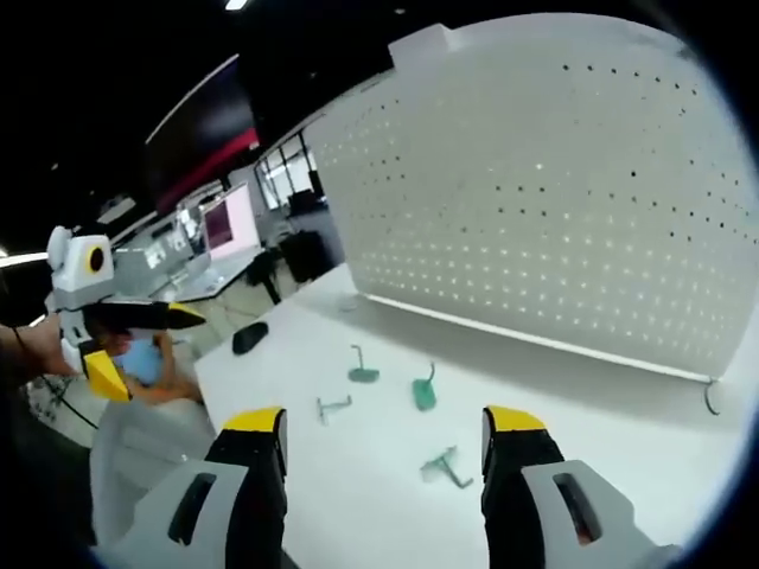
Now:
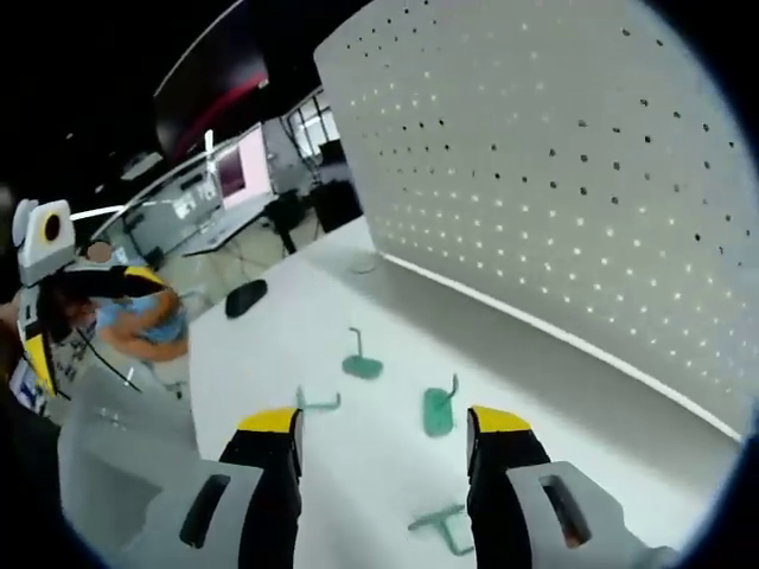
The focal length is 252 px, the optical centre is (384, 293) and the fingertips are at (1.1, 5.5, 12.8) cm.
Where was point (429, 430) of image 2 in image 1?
[421, 406]
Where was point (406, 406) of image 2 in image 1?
[402, 396]
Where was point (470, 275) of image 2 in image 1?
[448, 305]
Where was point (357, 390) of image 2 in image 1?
[363, 391]
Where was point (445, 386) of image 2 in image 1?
[426, 375]
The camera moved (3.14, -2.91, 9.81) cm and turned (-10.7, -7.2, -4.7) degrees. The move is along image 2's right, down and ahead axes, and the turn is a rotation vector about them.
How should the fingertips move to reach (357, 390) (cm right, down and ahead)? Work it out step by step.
Match in image 1: (363, 391)
Lens distortion: small
With the camera's turn undone = (363, 391) rotated by (10.7, 7.2, 4.7) degrees = (389, 339)
Shift in y = 339 - 390 = -51 px
Pixels from centre = 339 - 293 = 46 px
Depth = (focal length * move down - pixels from centre * move ahead) / shift = (252 * (-2.91) - 46 * 9.81) / (-51) = (-733.32 - 451.26) / (-51) = -1184.58 / (-51) = 23.2 cm
Right of the camera ~ -2.6 cm
Down from the camera ~ 9.4 cm
Offset = (right, down, depth) - fingertips = (-2.6, 9.4, 23.2) - (1.1, 5.5, 12.8) = (-3.7, 3.9, 10.4) cm
Would closing now pinch that exact spot? no
